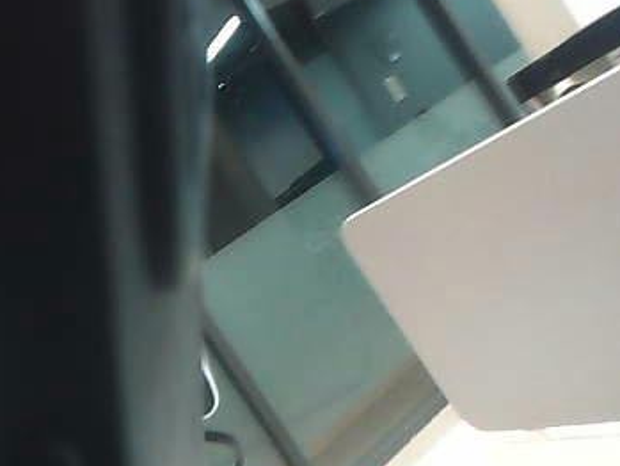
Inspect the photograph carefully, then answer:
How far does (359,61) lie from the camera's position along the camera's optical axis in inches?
151.88

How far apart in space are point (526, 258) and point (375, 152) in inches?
115.62

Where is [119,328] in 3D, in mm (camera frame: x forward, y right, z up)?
(61, -15, -7)

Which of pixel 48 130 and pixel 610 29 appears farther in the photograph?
pixel 610 29

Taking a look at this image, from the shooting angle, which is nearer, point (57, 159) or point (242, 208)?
point (57, 159)

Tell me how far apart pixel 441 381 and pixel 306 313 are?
2.408 m

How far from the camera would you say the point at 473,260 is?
2.989 ft

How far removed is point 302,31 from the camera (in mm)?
3792

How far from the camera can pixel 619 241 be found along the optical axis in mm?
764

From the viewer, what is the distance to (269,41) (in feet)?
12.106

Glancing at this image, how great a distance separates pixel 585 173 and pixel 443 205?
0.588 ft

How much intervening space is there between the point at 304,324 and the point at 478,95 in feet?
4.809

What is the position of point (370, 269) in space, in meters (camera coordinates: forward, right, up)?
(1.056, 0.078, -0.047)

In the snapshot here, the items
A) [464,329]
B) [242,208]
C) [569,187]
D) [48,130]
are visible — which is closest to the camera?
[48,130]

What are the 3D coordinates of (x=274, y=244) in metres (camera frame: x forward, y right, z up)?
(3.493, -0.153, -0.050)

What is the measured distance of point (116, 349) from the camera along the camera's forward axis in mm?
61

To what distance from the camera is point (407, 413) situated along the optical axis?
11.491 feet

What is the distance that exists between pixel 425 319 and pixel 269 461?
234.6 cm

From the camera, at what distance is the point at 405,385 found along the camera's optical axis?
11.624 ft

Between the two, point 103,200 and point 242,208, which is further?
point 242,208

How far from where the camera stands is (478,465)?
1.010m

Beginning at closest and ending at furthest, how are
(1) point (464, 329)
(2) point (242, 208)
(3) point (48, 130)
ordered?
1. (3) point (48, 130)
2. (1) point (464, 329)
3. (2) point (242, 208)

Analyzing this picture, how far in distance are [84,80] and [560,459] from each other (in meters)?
0.941
